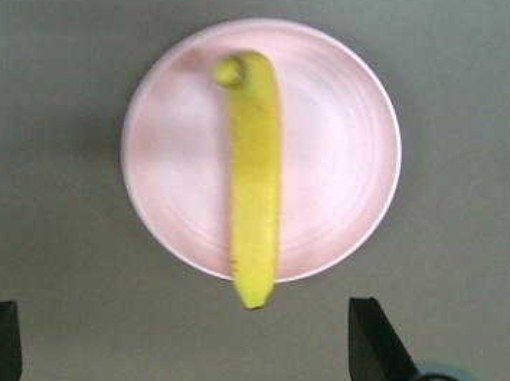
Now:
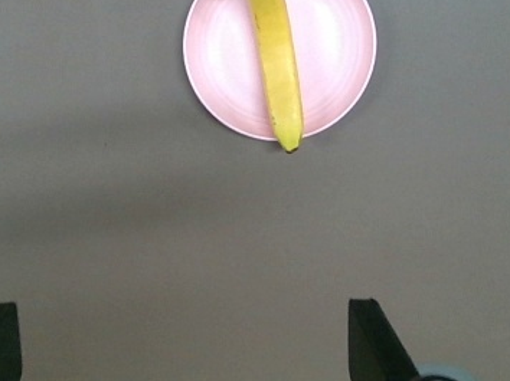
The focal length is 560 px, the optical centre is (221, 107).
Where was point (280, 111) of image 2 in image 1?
[247, 252]
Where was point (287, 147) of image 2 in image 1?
[248, 304]
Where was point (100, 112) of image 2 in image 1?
[1, 196]
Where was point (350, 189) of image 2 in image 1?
[326, 342]
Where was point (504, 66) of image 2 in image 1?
out of view
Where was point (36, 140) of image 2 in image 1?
out of view
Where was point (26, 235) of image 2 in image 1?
out of view
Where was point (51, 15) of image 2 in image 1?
out of view
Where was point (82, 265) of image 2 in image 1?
out of view
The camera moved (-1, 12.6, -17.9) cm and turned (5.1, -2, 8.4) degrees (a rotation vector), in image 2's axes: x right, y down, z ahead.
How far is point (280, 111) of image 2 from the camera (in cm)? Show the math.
Match in image 1: (247, 252)
Lens distortion: small
With the camera's turn undone = (247, 252) rotated by (-5.1, 2, -8.4) degrees = (293, 300)
Disparity in y = 300 - 111 = 189 px
Pixels from centre = 300 - 107 = 193 px
Depth = (focal length * move down - pixels from centre * move ahead) / disparity = (560 * 12.6 - 193 * (-17.9)) / 189 = (7056 - (-3454.7)) / 189 = 10510.7 / 189 = 55.6 cm
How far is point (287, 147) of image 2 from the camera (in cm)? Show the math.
Match in image 1: (248, 304)
Lens distortion: small
With the camera's turn undone = (248, 304) rotated by (-5.1, 2, -8.4) degrees = (302, 355)
Disparity in y = 355 - 147 = 208 px
Pixels from centre = 355 - 107 = 248 px
Depth = (focal length * move down - pixels from centre * move ahead) / disparity = (560 * 12.6 - 248 * (-17.9)) / 208 = (7056 - (-4439.2)) / 208 = 11495.2 / 208 = 55.3 cm
